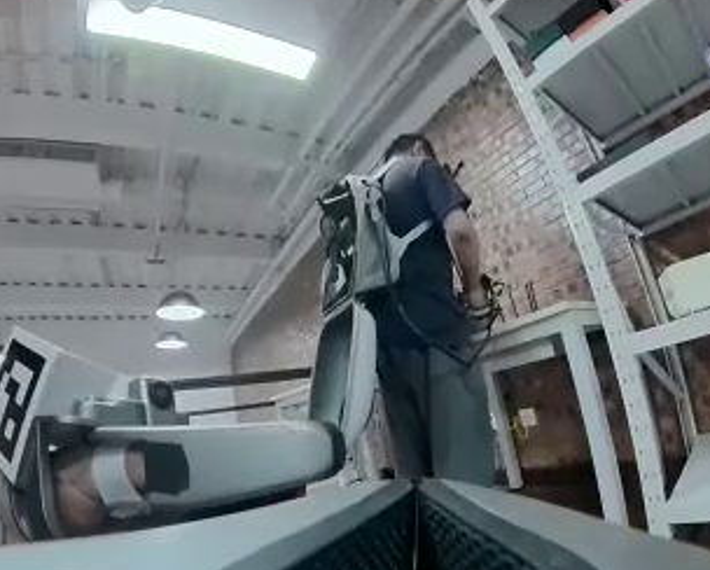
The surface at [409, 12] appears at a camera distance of 1.68 metres.
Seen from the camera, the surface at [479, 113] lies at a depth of 1.83 metres.
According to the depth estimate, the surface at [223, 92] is 2.41 metres from the camera.
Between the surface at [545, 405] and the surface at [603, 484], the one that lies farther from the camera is the surface at [545, 405].
